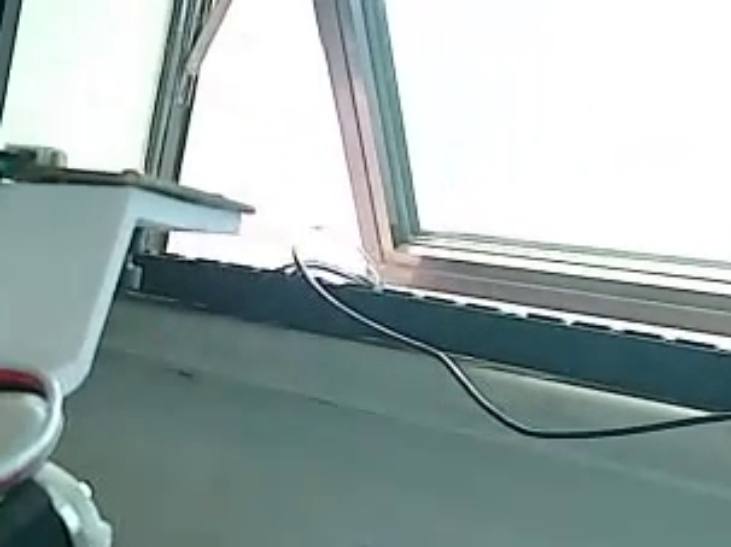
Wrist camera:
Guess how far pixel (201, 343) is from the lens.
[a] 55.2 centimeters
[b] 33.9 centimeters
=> a
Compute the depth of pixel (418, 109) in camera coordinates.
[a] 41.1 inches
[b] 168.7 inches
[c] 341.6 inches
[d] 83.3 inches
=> a
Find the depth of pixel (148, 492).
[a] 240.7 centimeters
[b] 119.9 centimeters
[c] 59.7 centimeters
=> c
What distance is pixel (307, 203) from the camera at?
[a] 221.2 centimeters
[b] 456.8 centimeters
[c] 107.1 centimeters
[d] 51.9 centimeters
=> c
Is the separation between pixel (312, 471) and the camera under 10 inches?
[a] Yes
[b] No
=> b
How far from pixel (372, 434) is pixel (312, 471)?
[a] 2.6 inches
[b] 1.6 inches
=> b
